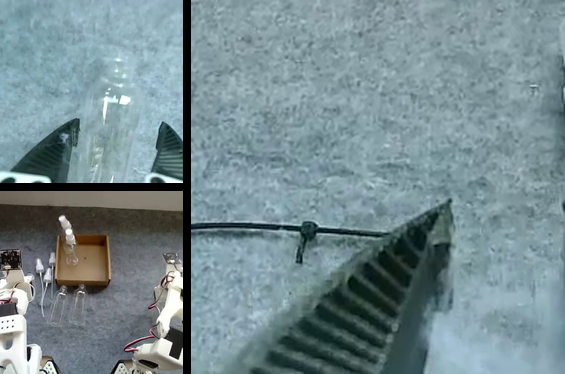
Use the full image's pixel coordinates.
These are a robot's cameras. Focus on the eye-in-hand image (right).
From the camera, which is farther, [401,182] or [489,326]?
[401,182]

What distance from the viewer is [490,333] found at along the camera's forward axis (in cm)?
20.5

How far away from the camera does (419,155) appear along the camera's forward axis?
230 millimetres

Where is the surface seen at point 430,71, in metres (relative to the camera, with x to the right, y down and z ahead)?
(0.019, -0.042, 0.240)

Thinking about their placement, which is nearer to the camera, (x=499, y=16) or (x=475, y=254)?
(x=475, y=254)

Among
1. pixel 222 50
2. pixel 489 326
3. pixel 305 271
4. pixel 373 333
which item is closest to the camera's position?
pixel 373 333

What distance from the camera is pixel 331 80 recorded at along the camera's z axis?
248mm

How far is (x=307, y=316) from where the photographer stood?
0.10m

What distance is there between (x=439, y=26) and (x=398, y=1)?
2.1cm

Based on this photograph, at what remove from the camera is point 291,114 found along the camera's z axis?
0.25 meters

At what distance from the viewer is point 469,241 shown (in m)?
0.22

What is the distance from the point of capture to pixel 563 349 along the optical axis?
0.650ft

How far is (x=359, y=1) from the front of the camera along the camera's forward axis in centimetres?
25.7

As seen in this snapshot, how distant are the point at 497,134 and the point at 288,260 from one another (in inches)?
3.22

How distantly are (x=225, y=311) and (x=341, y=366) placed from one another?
0.460ft

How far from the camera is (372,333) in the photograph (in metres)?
0.10

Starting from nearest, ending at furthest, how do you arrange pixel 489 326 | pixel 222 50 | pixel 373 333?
pixel 373 333 → pixel 489 326 → pixel 222 50

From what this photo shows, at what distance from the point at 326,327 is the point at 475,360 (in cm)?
11.1

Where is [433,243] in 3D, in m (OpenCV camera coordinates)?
(0.011, 0.011, 0.128)

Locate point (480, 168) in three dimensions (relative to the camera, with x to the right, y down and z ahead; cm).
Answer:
(3.5, -0.6, 22.3)

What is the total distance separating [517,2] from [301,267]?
12.3cm

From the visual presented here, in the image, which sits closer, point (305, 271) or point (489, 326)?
point (489, 326)

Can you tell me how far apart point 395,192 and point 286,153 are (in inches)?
1.71
